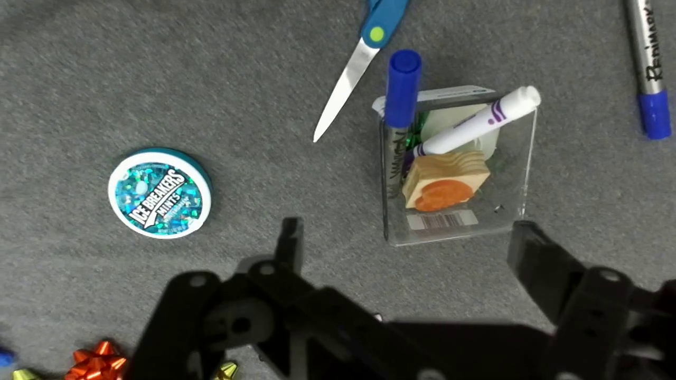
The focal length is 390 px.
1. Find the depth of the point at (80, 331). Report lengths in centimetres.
39.3 centimetres
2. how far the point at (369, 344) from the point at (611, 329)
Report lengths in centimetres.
5.5 centimetres
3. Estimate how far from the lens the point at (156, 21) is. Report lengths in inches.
10.7 inches
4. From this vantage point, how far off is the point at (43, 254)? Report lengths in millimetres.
348 millimetres
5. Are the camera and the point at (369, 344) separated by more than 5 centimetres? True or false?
true
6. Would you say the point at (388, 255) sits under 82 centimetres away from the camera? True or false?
true
